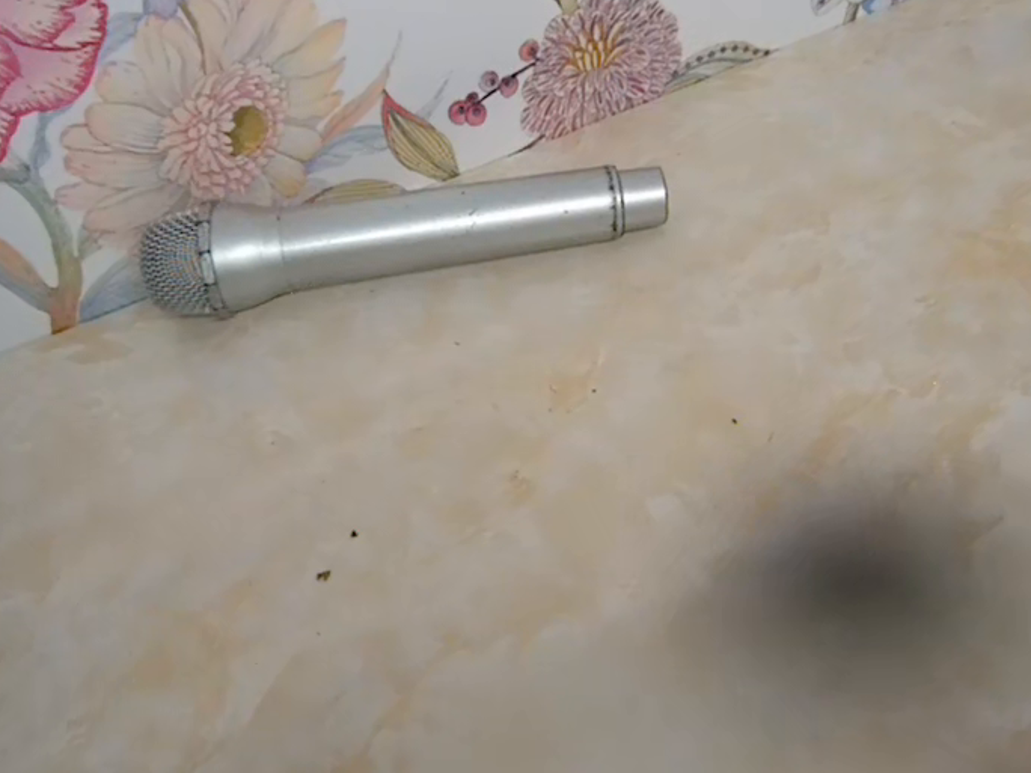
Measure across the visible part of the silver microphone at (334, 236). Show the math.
Real span ~ 22.7 cm
Opposite edges: (142, 275), (660, 172)
Span in pixels = sqrt((660 - 142)**2 + (275 - 172)**2) = 528 px
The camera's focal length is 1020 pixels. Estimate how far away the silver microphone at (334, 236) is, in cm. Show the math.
Distance from the camera = focal length * real span / span in pixels = 1020 * 22.7 / 528 = 43.9 cm
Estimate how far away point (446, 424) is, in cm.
39.7
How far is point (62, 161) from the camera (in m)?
0.428
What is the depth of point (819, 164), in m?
0.476
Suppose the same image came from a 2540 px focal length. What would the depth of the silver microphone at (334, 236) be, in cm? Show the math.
Distance from the camera = focal length * real span / span in pixels = 2540 * 22.7 / 528 = 109.2 cm
